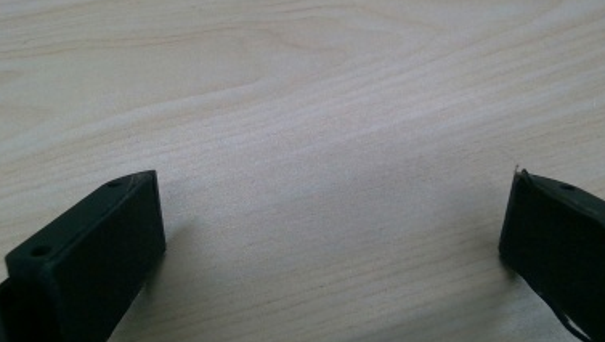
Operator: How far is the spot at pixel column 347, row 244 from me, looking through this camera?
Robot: 0.10 meters.
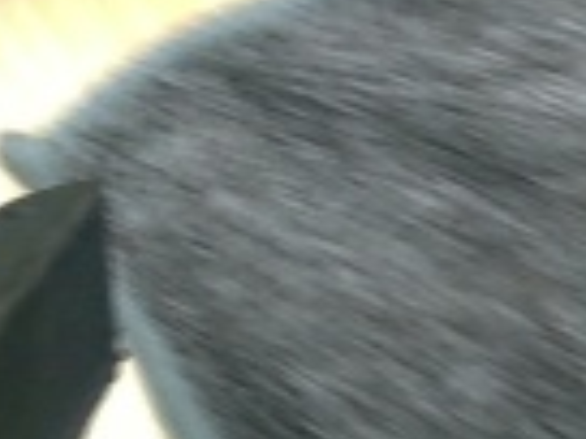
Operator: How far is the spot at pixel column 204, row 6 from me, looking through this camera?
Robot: 0.16 meters.
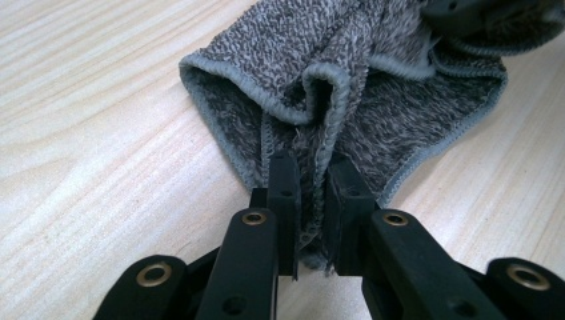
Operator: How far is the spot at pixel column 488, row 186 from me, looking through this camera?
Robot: 0.13 meters.
